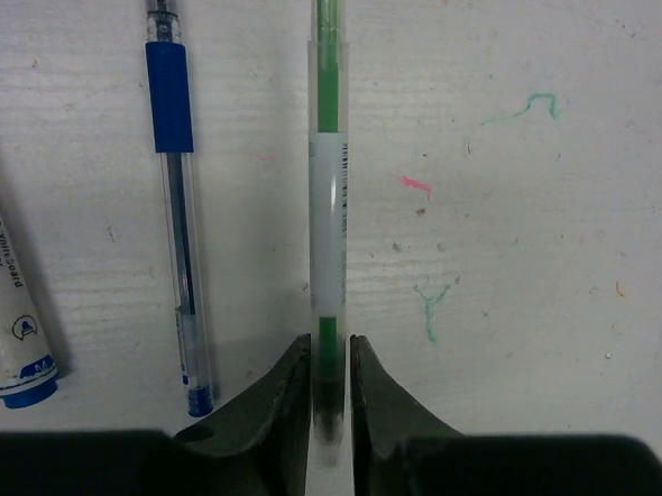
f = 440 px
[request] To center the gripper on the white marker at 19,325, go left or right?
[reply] left
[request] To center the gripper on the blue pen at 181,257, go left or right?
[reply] left
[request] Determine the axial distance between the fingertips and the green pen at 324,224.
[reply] 2.7 cm
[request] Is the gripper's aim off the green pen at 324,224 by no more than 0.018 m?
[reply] no
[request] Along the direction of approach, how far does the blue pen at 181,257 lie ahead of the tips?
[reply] 1.2 cm
